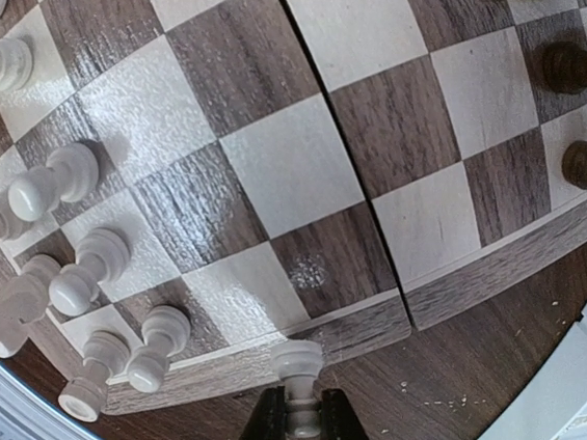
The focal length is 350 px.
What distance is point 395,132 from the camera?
0.086m

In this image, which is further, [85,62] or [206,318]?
[206,318]

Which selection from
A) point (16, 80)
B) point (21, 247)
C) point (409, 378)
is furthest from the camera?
point (409, 378)

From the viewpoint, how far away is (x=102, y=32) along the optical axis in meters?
0.073

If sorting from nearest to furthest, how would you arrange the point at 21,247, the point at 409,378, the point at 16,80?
the point at 16,80 < the point at 21,247 < the point at 409,378

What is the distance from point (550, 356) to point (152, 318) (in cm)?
21.4

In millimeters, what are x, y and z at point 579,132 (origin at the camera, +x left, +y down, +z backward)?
(-93, -28, -86)

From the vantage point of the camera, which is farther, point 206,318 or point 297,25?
point 206,318

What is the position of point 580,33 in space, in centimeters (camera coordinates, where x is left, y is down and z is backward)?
(-8.9, -5.8, -7.3)

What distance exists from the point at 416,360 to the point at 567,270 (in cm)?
9.0

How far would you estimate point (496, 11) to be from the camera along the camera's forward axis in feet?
0.238

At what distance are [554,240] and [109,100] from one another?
0.483 feet

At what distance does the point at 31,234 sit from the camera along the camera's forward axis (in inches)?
3.73

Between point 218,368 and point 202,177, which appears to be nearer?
point 202,177

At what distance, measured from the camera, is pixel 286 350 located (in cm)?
9.8

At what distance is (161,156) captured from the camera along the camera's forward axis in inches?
3.41

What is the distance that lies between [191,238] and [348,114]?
0.176 feet

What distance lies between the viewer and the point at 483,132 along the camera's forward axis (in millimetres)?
86

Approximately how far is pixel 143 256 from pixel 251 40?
6.7 cm

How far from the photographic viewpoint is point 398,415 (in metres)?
0.171

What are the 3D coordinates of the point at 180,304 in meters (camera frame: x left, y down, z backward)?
(0.036, 0.027, -0.105)

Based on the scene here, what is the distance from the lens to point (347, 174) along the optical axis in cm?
9.0

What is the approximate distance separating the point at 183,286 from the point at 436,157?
0.082 m
